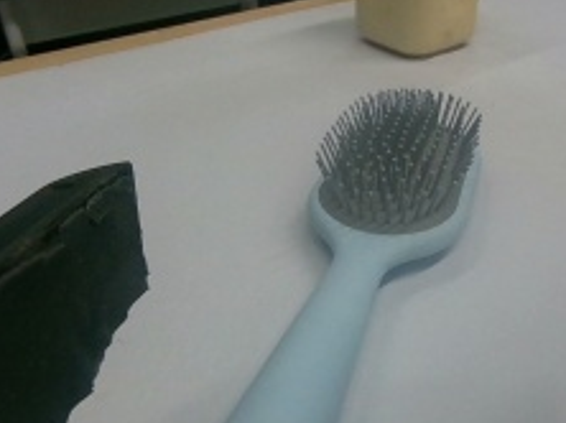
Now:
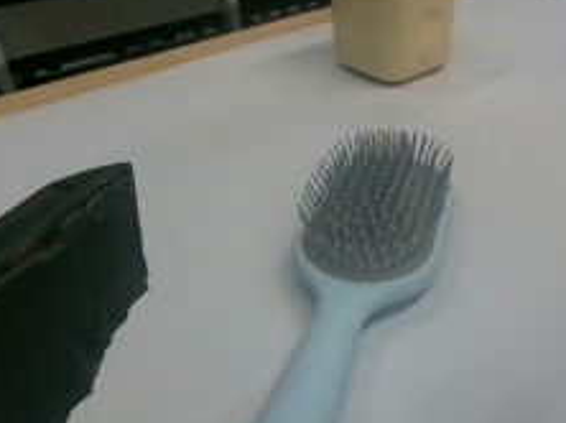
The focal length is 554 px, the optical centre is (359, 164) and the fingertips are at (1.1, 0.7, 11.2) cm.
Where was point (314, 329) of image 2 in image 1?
[327, 282]
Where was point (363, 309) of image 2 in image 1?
[381, 263]
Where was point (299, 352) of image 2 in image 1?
[312, 301]
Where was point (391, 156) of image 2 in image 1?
[415, 110]
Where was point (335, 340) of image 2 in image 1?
[351, 289]
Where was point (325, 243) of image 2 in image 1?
[343, 191]
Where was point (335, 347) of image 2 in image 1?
[351, 297]
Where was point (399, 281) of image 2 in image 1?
[421, 235]
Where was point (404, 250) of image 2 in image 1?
[427, 204]
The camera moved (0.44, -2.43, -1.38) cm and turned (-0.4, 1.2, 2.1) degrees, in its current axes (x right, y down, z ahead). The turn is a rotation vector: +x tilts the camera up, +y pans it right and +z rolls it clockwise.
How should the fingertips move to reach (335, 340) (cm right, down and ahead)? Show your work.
Same point in image 1: (351, 289)
Lens distortion: small
With the camera's turn undone = (351, 289) rotated by (0.4, -1.2, -2.1) degrees = (344, 285)
Disparity in y = 285 − 340 = -55 px
Pixels from centre = 285 − 164 = 121 px
Depth = (focal length × move down − pixels from centre × move ahead) ÷ disparity = (554 × (-2.43) − 121 × (-1.38)) ÷ (-55) = (-1346.22 − (-166.98)) ÷ (-55) = -1179.24 ÷ (-55) = 21.4 cm
Right of the camera = (x − centre x) × depth ÷ focal length = (335 − 359) × 21.4 ÷ 554 = -0.9 cm
Down from the camera = (y − centre y) × depth ÷ focal length = (340 − 164) × 21.4 ÷ 554 = 6.8 cm
Offset = (right, down, depth) − fingertips = (-0.9, 6.8, 21.4) − (1.1, 0.7, 11.2) = (-2.0, 6.1, 10.2) cm
Between the fingers? no
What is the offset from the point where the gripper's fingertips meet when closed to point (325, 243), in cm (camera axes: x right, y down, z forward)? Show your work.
Same point in image 1: (343, 191)
Lens distortion: small
With the camera's turn undone = (343, 191) rotated by (0.4, -1.2, -2.1) degrees = (332, 188)
Disparity in y = 188 − 243 = -55 px
Pixels from centre = 188 − 164 = 24 px
Depth = (focal length × move down − pixels from centre × move ahead) ÷ disparity = (554 × (-2.43) − 24 × (-1.38)) ÷ (-55) = (-1346.22 − (-33.12)) ÷ (-55) = -1313.1 ÷ (-55) = 23.9 cm
Right of the camera = (x − centre x) × depth ÷ focal length = (325 − 359) × 23.9 ÷ 554 = -1.5 cm
Down from the camera = (y − centre y) × depth ÷ focal length = (243 − 164) × 23.9 ÷ 554 = 3.4 cm
Offset = (right, down, depth) − fingertips = (-1.5, 3.4, 23.9) − (1.1, 0.7, 11.2) = (-2.6, 2.7, 12.7) cm
Between the fingers? no
